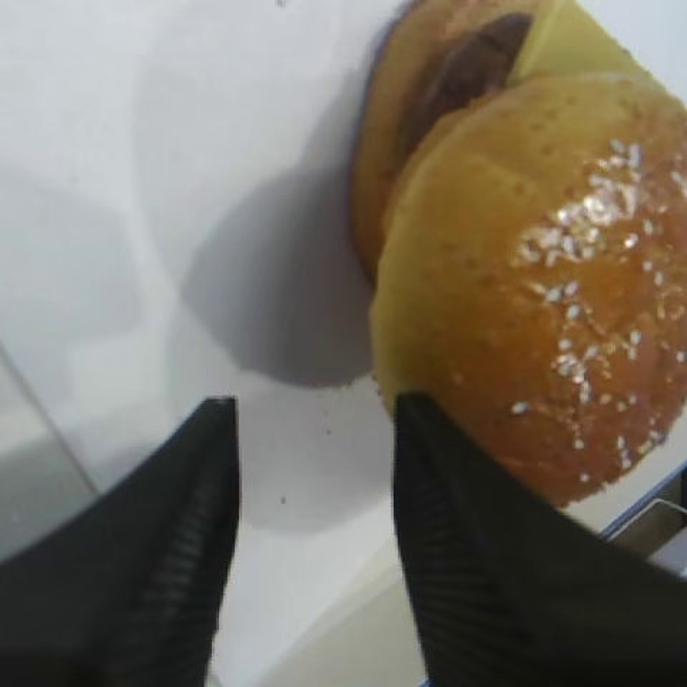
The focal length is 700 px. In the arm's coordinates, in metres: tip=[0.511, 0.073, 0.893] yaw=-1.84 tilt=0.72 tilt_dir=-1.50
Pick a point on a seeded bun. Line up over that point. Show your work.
Seeded bun: at (567, 274)
Going straight down, the gripper lands at: (194, 419)
Error right in the picture ≈ 0.032 m
Error up in the picture ≈ 0.034 m
Picture right, in the arm's axes = (cos(yaw), sin(yaw)) = (cos(-1.84), sin(-1.84)) = (-0.266, -0.964)
Picture up, in the arm's axes = (-sin(yaw), cos(yaw)) = (0.964, -0.266)
Move = error right × picture right + error up × picture up = 0.032 × (-0.266, -0.964) + 0.034 × (0.964, -0.266) = (0.024, -0.040) m
Goal = tip + move = (0.511, 0.073) + (0.024, -0.040) = (0.535, 0.033) m
Distance to move = √(0.024² + (-0.040)²) = 0.047 m
Lined up to begin with (within 0.02 m)? 0.047 ≥ 0.02, so no
